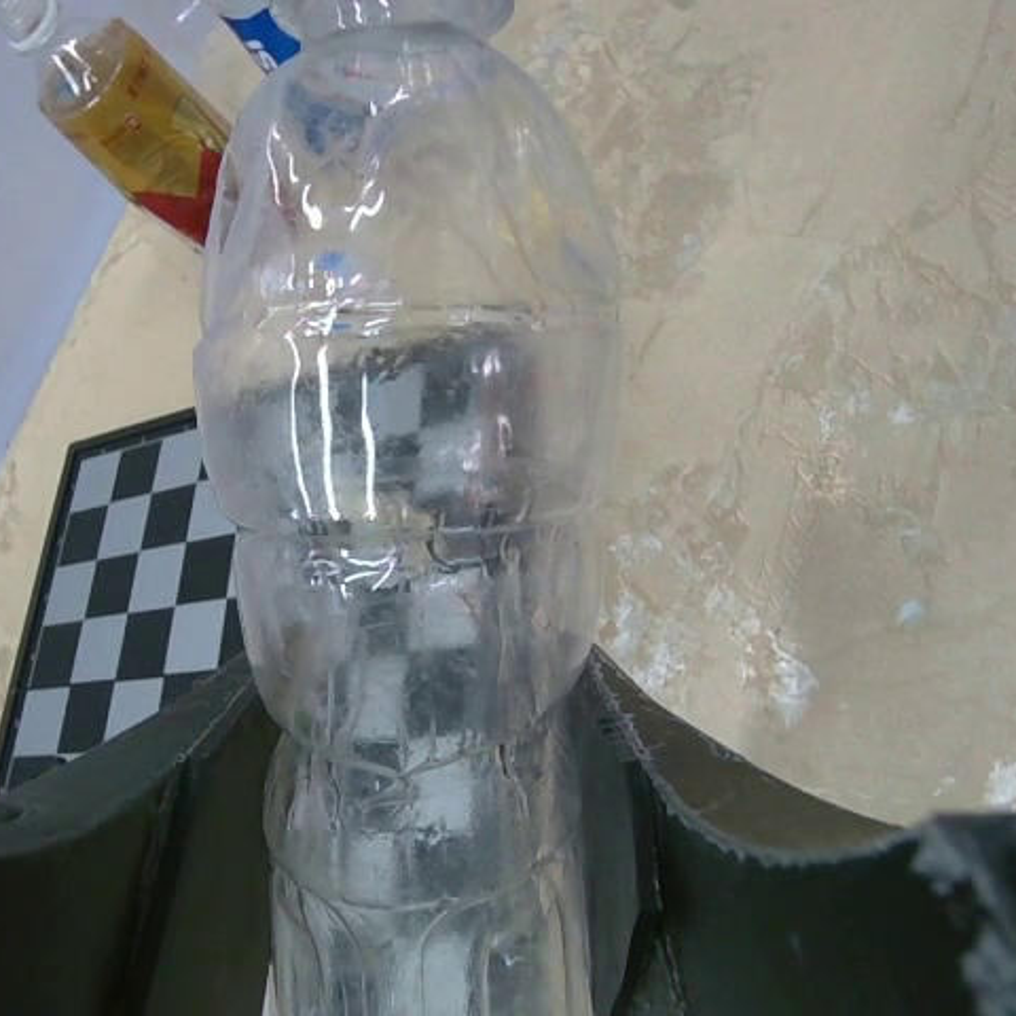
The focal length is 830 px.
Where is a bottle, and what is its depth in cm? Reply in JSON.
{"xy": [113, 96], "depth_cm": 43.1}
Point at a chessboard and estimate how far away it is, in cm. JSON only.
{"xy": [132, 619], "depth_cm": 43.7}
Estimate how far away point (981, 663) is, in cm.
26.9
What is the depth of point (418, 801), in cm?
9.4
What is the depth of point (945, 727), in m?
0.27
